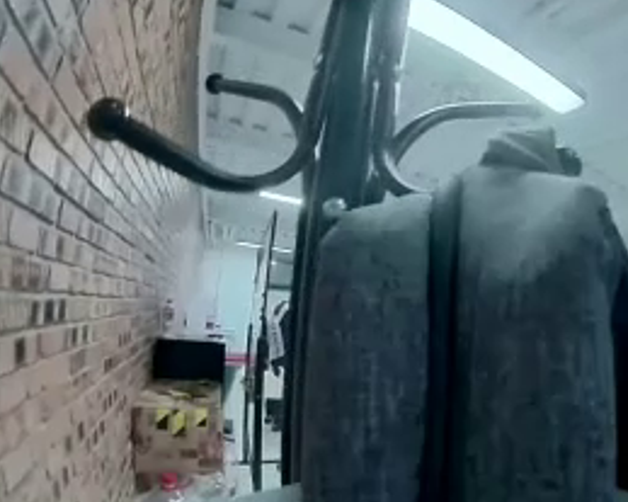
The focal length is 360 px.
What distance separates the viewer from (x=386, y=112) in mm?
220

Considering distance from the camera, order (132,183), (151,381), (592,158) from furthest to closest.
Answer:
(592,158) → (151,381) → (132,183)

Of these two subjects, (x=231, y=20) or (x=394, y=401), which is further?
(x=231, y=20)

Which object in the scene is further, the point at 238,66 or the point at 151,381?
the point at 238,66

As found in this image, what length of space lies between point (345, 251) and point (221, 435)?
186.5 cm

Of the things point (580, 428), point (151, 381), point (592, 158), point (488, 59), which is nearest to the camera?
point (580, 428)

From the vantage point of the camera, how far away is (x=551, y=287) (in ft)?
0.197

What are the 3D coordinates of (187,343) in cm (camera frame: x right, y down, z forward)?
(-79.5, 54.5, 231.3)

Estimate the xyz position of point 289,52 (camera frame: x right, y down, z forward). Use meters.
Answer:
(-0.210, -1.268, 2.343)

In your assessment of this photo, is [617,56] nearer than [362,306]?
No

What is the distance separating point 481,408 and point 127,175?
4.361 ft

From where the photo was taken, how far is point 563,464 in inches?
1.94

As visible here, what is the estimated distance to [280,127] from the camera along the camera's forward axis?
3691 mm

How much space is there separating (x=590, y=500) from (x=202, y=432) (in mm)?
1872

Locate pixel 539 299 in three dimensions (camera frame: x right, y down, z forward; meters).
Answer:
(0.042, 0.009, 0.060)

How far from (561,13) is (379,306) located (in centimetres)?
225.0

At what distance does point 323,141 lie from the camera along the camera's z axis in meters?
0.216

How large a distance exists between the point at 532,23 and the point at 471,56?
0.579 metres

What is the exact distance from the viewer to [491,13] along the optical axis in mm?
1691

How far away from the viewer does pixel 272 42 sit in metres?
2.308

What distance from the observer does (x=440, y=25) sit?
4.562 ft

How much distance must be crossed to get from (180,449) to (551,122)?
323.0 centimetres

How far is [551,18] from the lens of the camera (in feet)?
5.043
